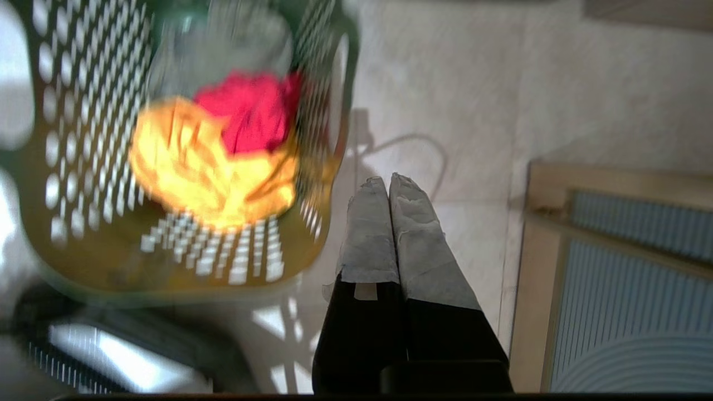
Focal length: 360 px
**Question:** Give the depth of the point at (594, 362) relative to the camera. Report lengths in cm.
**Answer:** Depth: 63 cm.

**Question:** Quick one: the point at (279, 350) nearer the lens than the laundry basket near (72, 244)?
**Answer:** No.

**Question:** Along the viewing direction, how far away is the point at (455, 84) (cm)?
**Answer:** It's 73 cm away.

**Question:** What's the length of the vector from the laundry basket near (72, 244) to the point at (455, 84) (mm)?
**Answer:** Estimated: 677 mm.

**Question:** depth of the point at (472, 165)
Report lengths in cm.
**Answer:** 77 cm.

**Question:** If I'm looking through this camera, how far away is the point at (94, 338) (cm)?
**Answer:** Its depth is about 39 cm.

